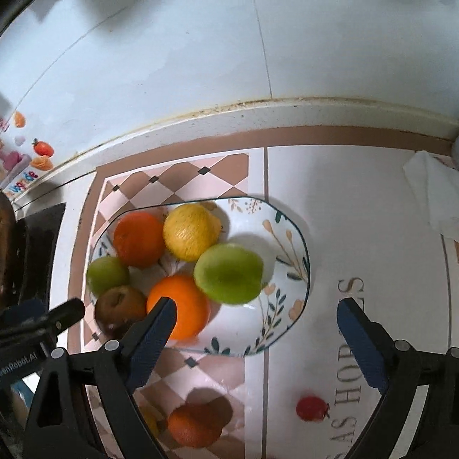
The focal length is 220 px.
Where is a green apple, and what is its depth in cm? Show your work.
Pixel: (228, 271)
Edges: (194, 270), (261, 277)
Size in pixels = sqrt((261 - 194)^2 + (277 - 270)^2) = 67 px
Actual size ≈ 5.7 cm
Depth = focal length * actual size / size in pixels = 220 * 5.7 / 67 = 18.7 cm
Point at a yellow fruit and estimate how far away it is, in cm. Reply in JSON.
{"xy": [191, 228], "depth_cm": 18.8}
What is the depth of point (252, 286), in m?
0.18
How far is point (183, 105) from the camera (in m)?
0.24
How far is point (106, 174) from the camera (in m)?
0.32
